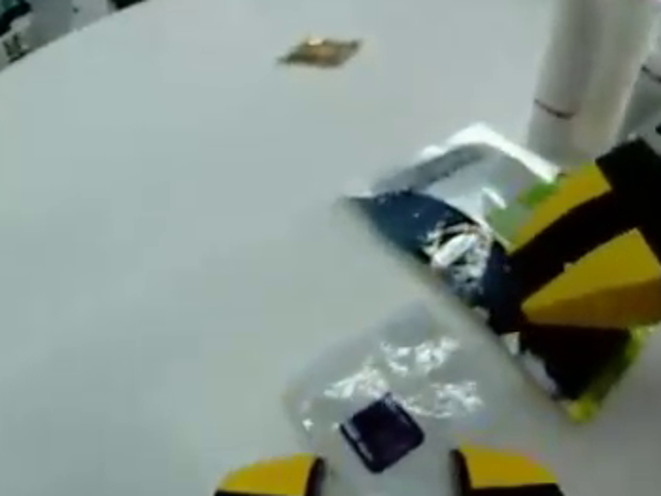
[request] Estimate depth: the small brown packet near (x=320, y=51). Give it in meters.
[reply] Roughly 0.359 meters
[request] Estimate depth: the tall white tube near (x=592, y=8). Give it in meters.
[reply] Roughly 0.150 meters
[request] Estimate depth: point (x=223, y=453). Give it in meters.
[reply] Roughly 0.126 meters
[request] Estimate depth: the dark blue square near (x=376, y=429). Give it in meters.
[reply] Roughly 0.128 meters
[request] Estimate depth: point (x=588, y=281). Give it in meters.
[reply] Roughly 0.101 meters
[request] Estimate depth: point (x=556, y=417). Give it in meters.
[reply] Roughly 0.122 meters
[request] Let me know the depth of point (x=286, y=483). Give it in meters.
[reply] Roughly 0.081 meters
